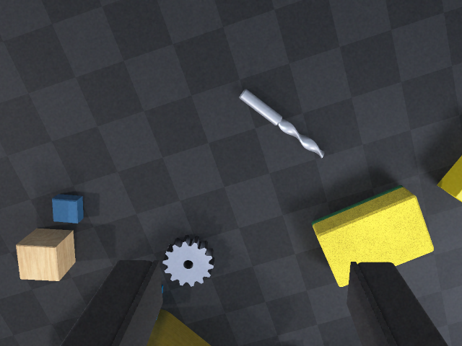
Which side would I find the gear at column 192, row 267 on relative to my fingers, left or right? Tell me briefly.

In this image, the gear at column 192, row 267 sits on the gripper's left.

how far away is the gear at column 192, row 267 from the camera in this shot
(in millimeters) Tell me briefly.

The gear at column 192, row 267 sits 399 mm from the camera.

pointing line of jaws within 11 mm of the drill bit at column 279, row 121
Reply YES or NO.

NO

